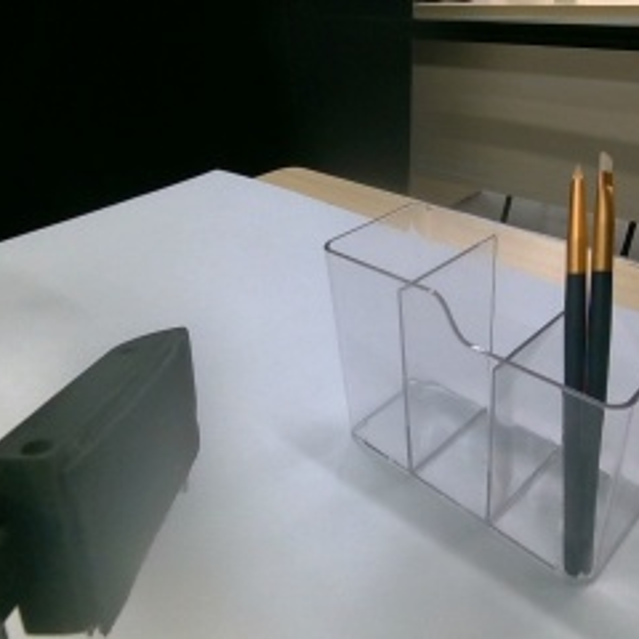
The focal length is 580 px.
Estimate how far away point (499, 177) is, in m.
1.71
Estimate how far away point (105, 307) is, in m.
0.40
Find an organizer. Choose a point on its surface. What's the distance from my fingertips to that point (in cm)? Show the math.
Where the fingertips would meet: pixel (430, 352), depth ≈ 11.2 cm
Organizer: pixel (427, 392), depth ≈ 22.1 cm
Ahead = object depth - fingertip depth = 22.1 - 11.2 = 10.9 cm
Right of the fingertips ≈ 0.7 cm
Down from the fingertips ≈ 2.2 cm
Straight-line distance = √(ahead² + right² + down²) = √(10.9² + 0.7² + 2.2²) = 11.1 cm
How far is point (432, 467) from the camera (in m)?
0.24
